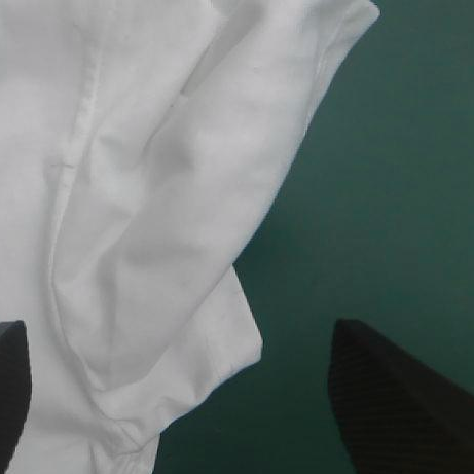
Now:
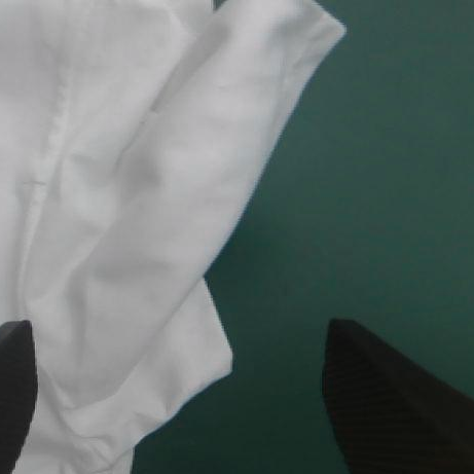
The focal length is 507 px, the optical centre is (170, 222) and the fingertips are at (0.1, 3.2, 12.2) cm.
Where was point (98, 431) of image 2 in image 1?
[128, 414]
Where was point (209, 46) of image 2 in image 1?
[242, 27]
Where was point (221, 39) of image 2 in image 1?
[255, 19]
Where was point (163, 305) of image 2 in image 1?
[194, 290]
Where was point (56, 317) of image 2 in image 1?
[86, 300]
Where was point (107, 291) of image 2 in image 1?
[137, 275]
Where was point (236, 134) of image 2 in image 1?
[269, 117]
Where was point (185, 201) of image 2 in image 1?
[218, 185]
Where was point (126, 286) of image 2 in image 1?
[157, 270]
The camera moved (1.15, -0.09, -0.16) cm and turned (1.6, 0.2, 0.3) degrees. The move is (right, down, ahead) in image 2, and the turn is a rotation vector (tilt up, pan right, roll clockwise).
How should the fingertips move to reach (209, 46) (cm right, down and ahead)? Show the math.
In image 1: (242, 27)
Lens distortion: small
With the camera's turn undone = (242, 27) rotated by (-1.6, -0.2, -0.3) degrees = (238, 43)
Disparity in x = 238 - 209 = 29 px
Pixels from centre = 238 - 170 = 68 px
Depth = (focal length * move right - pixels from centre * move ahead) / disparity = (507 * 1.15 - 68 * (-0.16)) / 29 = (583.05 - (-10.88)) / 29 = 593.93 / 29 = 20.5 cm
Right of the camera = (x - centre x) * depth / focal length = (209 - 170) * 20.5 / 507 = 1.6 cm
Down from the camera = (y - centre y) * depth / focal length = (46 - 222) * 20.5 / 507 = -7.1 cm
From the fingertips = (right, down, depth) - fingertips = (1.6, -7.1, 20.5) - (0.1, 3.2, 12.2) = (1.5, -10.3, 8.3) cm
If I closed now, would that point be between the fingertips? no
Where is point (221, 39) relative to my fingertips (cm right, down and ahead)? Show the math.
In image 1: (255, 19)
Lens distortion: small
With the camera's turn undone = (255, 19) rotated by (-1.6, -0.2, -0.3) degrees = (251, 35)
Disparity in x = 251 - 221 = 30 px
Pixels from centre = 251 - 170 = 81 px
Depth = (focal length * move right - pixels from centre * move ahead) / disparity = (507 * 1.15 - 81 * (-0.16)) / 30 = (583.05 - (-12.96)) / 30 = 596.01 / 30 = 19.9 cm
Right of the camera = (x - centre x) * depth / focal length = (221 - 170) * 19.9 / 507 = 2.0 cm
Down from the camera = (y - centre y) * depth / focal length = (39 - 222) * 19.9 / 507 = -7.2 cm
From the fingertips = (right, down, depth) - fingertips = (2.0, -7.2, 19.9) - (0.1, 3.2, 12.2) = (1.9, -10.4, 7.7) cm
If I closed now, would that point be between the fingertips? no
